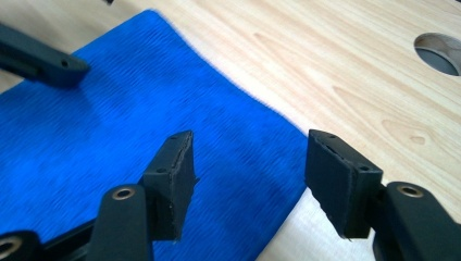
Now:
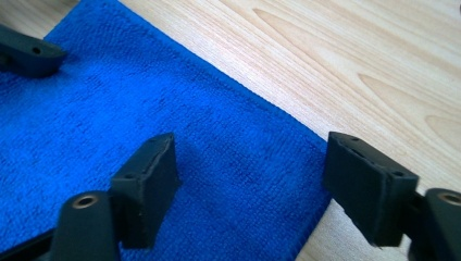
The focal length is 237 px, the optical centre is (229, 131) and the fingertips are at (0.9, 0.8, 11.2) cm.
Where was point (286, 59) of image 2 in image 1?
[278, 72]
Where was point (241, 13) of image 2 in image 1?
[245, 36]
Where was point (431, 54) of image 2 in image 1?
[389, 76]
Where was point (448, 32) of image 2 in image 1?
[404, 60]
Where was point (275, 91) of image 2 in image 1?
[269, 96]
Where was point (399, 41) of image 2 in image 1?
[366, 65]
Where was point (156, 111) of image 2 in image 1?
[180, 108]
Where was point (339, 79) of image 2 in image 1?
[318, 90]
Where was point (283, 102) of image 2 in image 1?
[275, 104]
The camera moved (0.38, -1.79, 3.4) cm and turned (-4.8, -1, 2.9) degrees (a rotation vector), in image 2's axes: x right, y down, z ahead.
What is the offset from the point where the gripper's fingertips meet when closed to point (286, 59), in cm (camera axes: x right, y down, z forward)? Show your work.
Match in image 1: (278, 72)
Lens distortion: small
Without the rotation = (278, 72) rotated by (4.8, 1, -2.9) degrees = (280, 48)
Disparity in y = 48 - 59 = -11 px
Pixels from centre = 48 - 131 = -83 px
Depth = (focal length · move down - pixels from centre · move ahead) / disparity = (237 · (-1.79) - (-83) · 3.4) / (-11) = (-424.23 - (-282.2)) / (-11) = -142.03 / (-11) = 12.9 cm
Right of the camera = (x - centre x) · depth / focal length = (286 - 229) · 12.9 / 237 = 3.1 cm
Down from the camera = (y - centre y) · depth / focal length = (59 - 131) · 12.9 / 237 = -3.9 cm
From the fingertips = (right, down, depth) - fingertips = (3.1, -3.9, 12.9) - (0.9, 0.8, 11.2) = (2.2, -4.7, 1.7) cm
Between the fingers? no
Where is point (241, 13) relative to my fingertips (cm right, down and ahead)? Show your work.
Match in image 1: (245, 36)
Lens distortion: small
Without the rotation = (245, 36) rotated by (4.8, 1, -2.9) degrees = (244, 11)
Disparity in x = 244 - 241 = 3 px, too small to triangulate
Estimated depth ≈ 14.9 cm
Right of the camera = (x - centre x) · depth / focal length = (241 - 229) · 14.9 / 237 = 0.8 cm
Down from the camera = (y - centre y) · depth / focal length = (13 - 131) · 14.9 / 237 = -7.4 cm
From the fingertips = (right, down, depth) - fingertips = (0.8, -7.4, 14.9) - (0.9, 0.8, 11.2) = (-0.1, -8.2, 3.7) cm
Between the fingers? no
